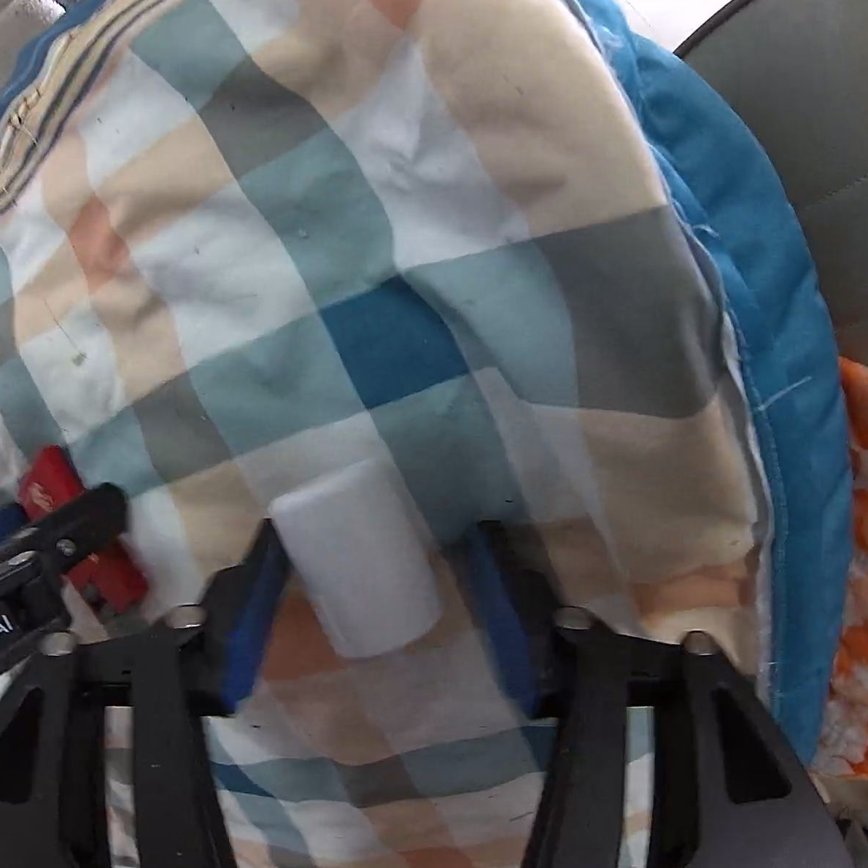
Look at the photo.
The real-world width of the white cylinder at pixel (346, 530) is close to 0.029 meters.
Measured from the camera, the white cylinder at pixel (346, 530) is 0.094 meters away.
